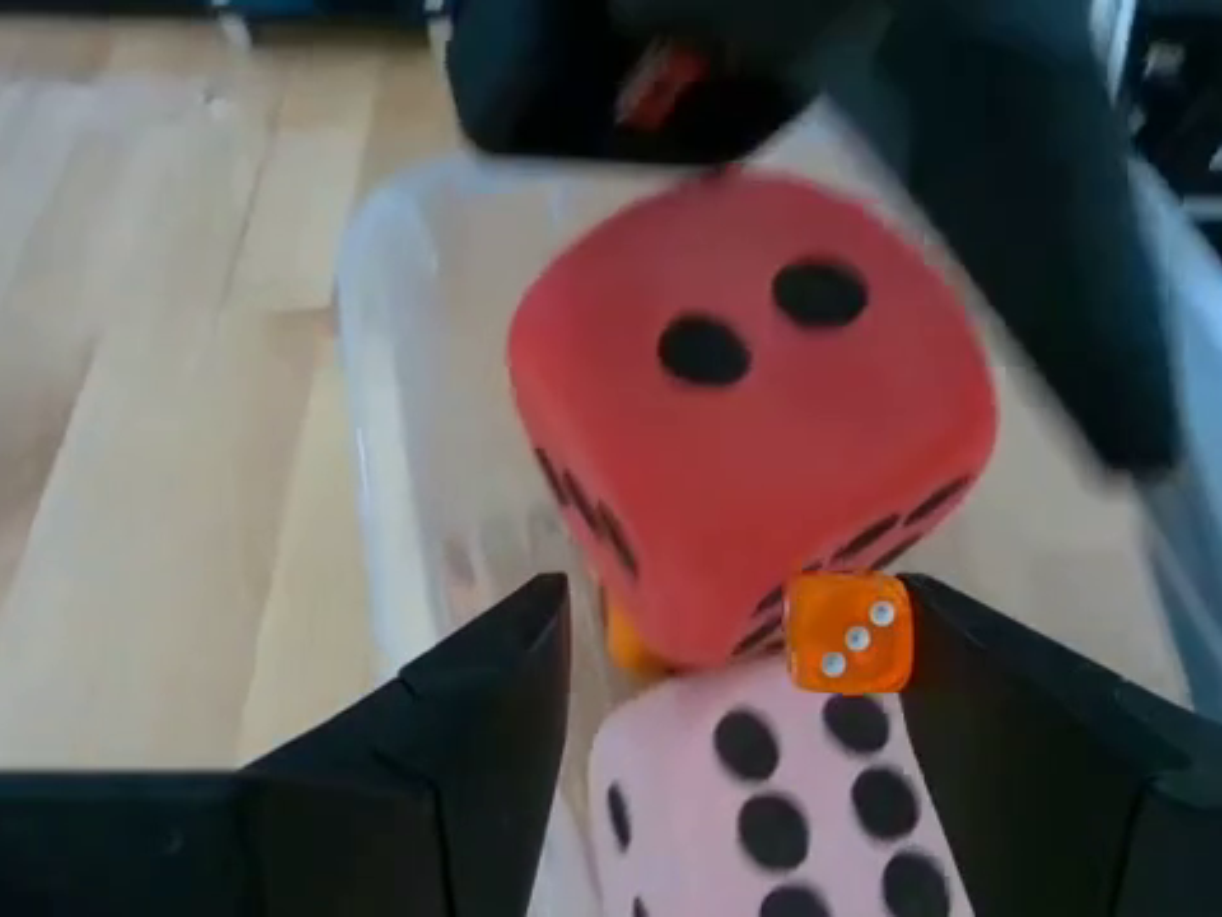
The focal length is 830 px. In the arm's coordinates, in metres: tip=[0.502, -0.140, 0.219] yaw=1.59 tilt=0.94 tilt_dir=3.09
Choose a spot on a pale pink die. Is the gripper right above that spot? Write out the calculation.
Pale pink die: pixel (765, 796)
Going straight down, the gripper lands at: (650, 792)
Offset right in the image ≈ 0.025 m
Offset up in the image ≈ -0.002 m
Image right, in the arm's axes = (cos(yaw), sin(yaw)) = (cos(1.59), sin(1.59)) = (-0.019, 1.000)
Image up, in the arm's axes = (-sin(yaw), cos(yaw)) = (-1.000, -0.019)
Move = offset right * image right + offset up * image up = 0.025 * (-0.019, 1.000) + (-0.002) * (-1.000, -0.019) = (0.002, 0.025) m
Goal = tip + move = (0.502, -0.140) + (0.002, 0.025) = (0.504, -0.115) m
Distance to move = sqrt(0.002^2 + 0.025^2) = 0.025 m
Lined up (within 0.02 m)? 0.025 >= 0.02, so no
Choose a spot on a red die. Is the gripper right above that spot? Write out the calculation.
Red die: pixel (747, 406)
Going straight down, the gripper lands at: (650, 792)
Offset right in the image ≈ 0.009 m
Offset up in the image ≈ 0.048 m
Image right, in the arm's axes = (cos(yaw), sin(yaw)) = (cos(1.59), sin(1.59)) = (-0.019, 1.000)
Image up, in the arm's axes = (-sin(yaw), cos(yaw)) = (-1.000, -0.019)
Move = offset right * image right + offset up * image up = 0.009 * (-0.019, 1.000) + 0.048 * (-1.000, -0.019) = (-0.048, 0.008) m
Goal = tip + move = (0.502, -0.140) + (-0.048, 0.008) = (0.454, -0.132) m
Distance to move = sqrt((-0.048)^2 + 0.008^2) = 0.049 m
Lined up (within 0.02 m)? 0.049 >= 0.02, so no
